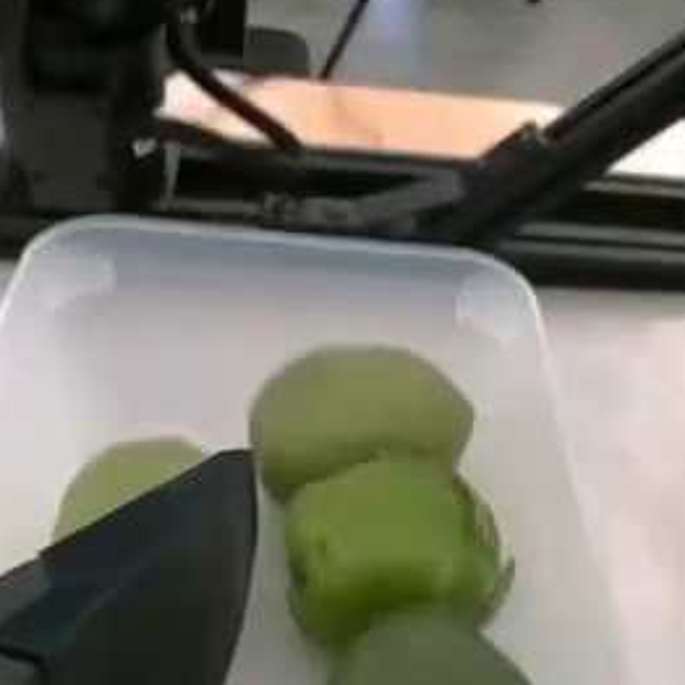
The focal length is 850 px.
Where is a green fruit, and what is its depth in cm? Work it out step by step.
Pixel: (362, 403)
Edges: (252, 437), (459, 391)
Apparent size = sqrt((459 - 252)^2 + (437 - 391)^2) = 212 px
Actual size: about 5.7 cm
Depth = focal length * actual size / apparent size = 850 * 5.7 / 212 = 22.9 cm
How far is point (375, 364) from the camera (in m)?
0.235
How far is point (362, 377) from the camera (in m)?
0.231
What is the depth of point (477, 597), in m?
0.189
